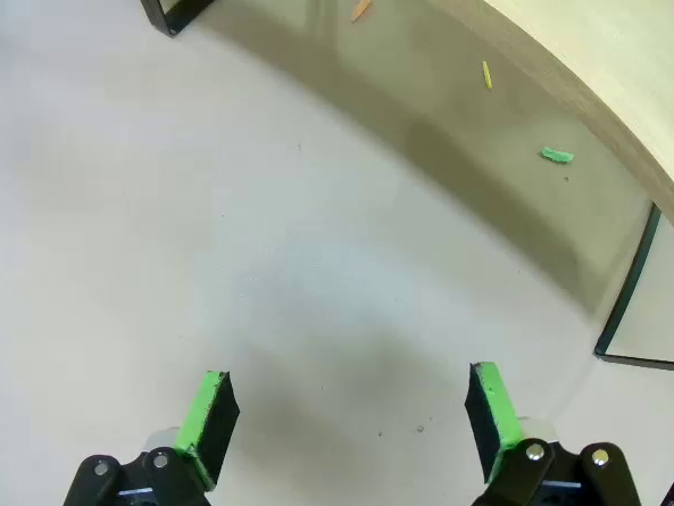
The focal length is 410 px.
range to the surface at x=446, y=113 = 25.3 cm
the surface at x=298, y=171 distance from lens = 23.9 cm
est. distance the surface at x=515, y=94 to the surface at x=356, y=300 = 18.5 cm
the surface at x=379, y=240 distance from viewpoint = 23.7 cm
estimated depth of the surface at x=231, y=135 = 23.9 cm
